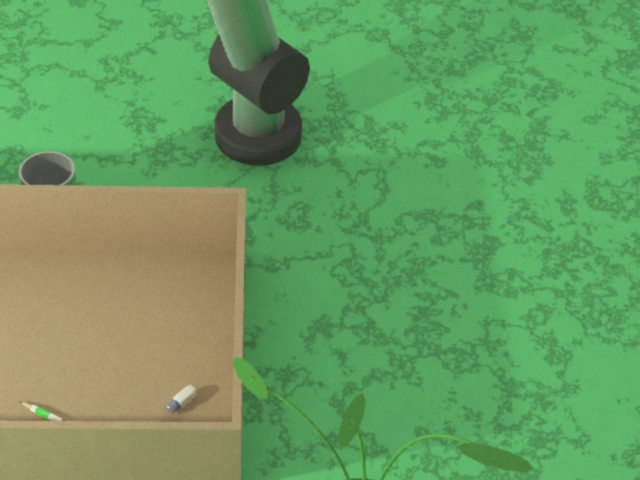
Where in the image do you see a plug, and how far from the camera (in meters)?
(181, 399), 1.801 meters

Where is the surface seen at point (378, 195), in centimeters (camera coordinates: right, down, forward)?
(8.6, -6.6, 209.4)

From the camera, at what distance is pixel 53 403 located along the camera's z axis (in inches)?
71.14

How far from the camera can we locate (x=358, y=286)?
1.97m

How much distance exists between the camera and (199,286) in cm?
195.3

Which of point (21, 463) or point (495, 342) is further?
point (495, 342)

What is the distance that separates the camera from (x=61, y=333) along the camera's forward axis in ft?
6.19

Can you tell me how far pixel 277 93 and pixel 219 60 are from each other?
0.10 m

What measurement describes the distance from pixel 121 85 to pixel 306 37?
32.1 centimetres

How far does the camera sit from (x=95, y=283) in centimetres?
194.9

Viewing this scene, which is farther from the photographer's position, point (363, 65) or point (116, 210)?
point (363, 65)

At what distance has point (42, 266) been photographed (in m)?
1.97

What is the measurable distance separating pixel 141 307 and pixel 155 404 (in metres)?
0.17

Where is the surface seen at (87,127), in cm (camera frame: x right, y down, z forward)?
(-35.5, -17.2, 217.0)

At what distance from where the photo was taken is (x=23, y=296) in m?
1.93

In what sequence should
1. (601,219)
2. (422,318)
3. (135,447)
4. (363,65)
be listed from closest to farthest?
1. (135,447)
2. (422,318)
3. (601,219)
4. (363,65)

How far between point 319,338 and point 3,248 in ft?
1.52

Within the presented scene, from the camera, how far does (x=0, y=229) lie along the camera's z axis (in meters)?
1.96
